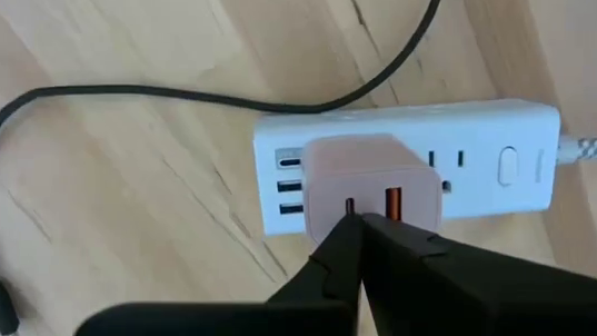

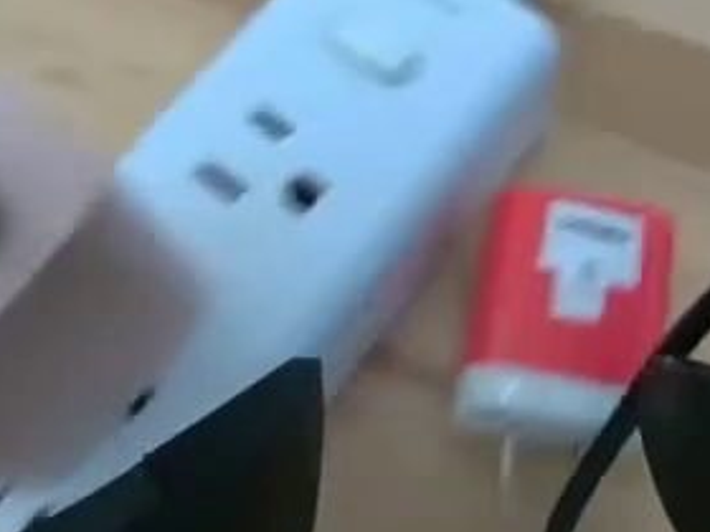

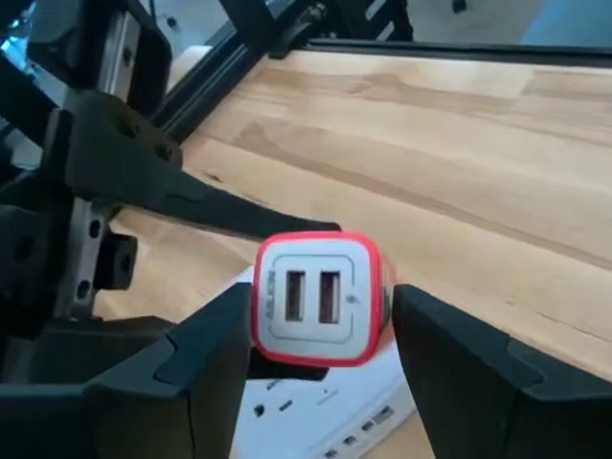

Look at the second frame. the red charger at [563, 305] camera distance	144 mm
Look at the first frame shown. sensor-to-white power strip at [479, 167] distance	142 mm
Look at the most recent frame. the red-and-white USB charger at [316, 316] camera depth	97 mm
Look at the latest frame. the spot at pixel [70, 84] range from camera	132 mm
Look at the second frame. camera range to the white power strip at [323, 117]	136 mm
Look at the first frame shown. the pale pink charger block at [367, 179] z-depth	104 mm
